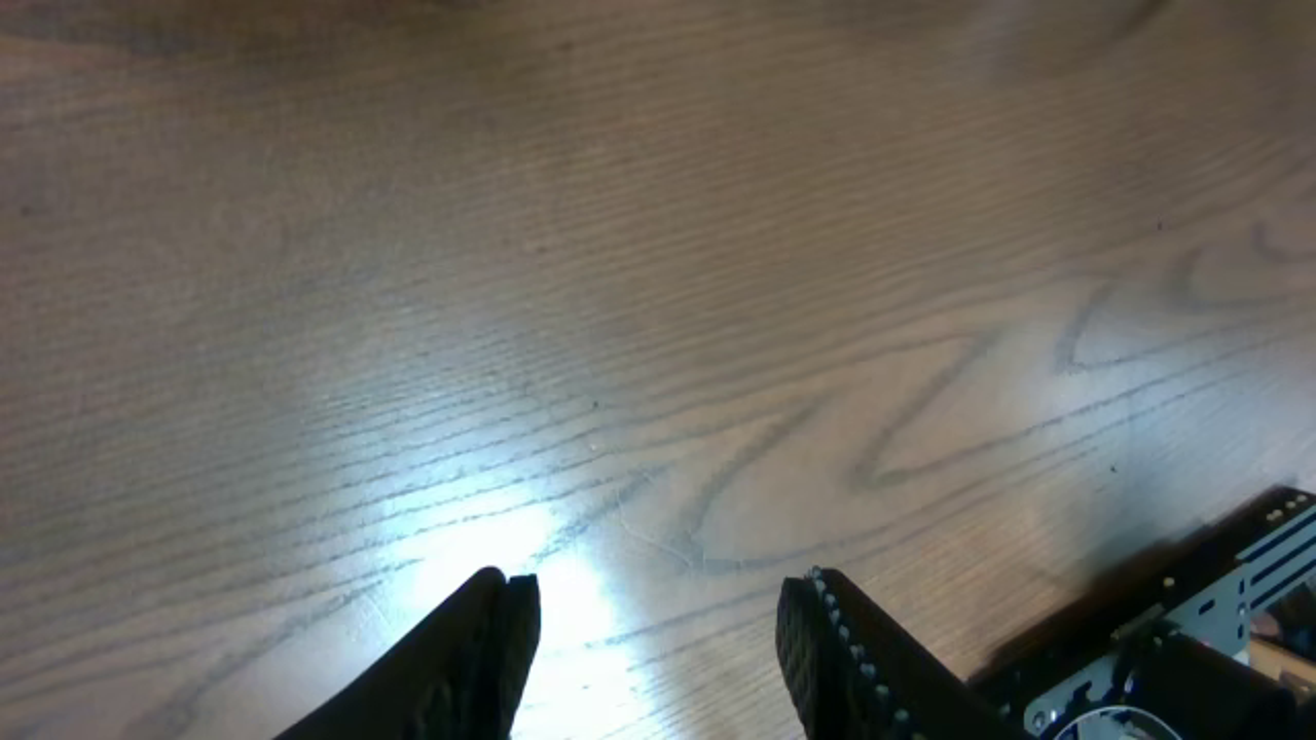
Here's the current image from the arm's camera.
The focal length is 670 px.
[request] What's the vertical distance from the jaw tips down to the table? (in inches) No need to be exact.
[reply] 6
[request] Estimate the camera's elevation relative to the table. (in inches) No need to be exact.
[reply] 10
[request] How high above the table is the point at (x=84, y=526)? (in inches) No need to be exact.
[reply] 0
